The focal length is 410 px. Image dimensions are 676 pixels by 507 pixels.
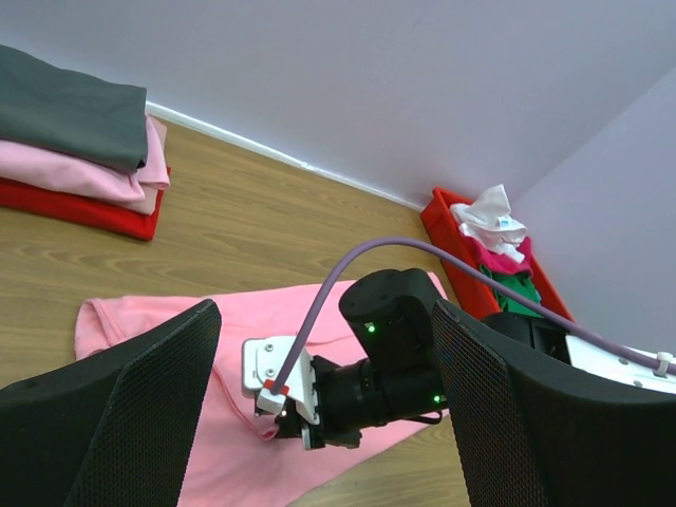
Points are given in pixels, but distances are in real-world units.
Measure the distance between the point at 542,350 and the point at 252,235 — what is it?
1.457ft

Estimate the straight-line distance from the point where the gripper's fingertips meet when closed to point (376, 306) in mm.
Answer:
156

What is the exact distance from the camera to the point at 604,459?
55mm

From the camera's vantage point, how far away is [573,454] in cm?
6.0

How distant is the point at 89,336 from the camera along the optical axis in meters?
0.40

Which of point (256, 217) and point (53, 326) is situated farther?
point (256, 217)

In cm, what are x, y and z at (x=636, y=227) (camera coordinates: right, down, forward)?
(61.2, -6.4, 84.7)

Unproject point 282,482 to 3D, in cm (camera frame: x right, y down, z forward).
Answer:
(-6.1, 23.2, 42.7)

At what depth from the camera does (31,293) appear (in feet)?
1.32

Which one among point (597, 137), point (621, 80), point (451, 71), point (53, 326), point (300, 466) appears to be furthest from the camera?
point (597, 137)

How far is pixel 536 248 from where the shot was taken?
1.02 metres

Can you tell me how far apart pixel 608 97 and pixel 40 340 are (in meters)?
1.06

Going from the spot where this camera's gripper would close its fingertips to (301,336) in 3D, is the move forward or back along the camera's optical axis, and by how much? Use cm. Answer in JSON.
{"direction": "forward", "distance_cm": 14.8}

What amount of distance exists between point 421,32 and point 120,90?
0.47 meters

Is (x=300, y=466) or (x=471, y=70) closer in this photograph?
(x=300, y=466)

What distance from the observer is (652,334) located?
2.602ft

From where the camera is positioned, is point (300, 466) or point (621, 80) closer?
point (300, 466)

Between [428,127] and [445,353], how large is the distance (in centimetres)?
77.5

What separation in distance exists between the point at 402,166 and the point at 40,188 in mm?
668

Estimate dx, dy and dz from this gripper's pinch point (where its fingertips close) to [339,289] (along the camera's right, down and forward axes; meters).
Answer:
(0.004, 0.031, 0.509)

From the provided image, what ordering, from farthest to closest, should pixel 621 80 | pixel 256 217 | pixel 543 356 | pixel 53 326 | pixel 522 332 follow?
pixel 621 80 → pixel 256 217 → pixel 53 326 → pixel 522 332 → pixel 543 356

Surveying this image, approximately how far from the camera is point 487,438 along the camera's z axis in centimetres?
9.6

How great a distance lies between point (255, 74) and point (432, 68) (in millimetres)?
313

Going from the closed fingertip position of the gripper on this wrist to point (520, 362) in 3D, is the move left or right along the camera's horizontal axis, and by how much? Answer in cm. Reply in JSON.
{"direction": "right", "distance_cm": 4.5}

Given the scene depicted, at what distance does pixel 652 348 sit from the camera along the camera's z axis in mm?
789

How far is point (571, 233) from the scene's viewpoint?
0.95 meters

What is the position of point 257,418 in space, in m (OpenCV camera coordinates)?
(-0.090, 0.173, 0.446)
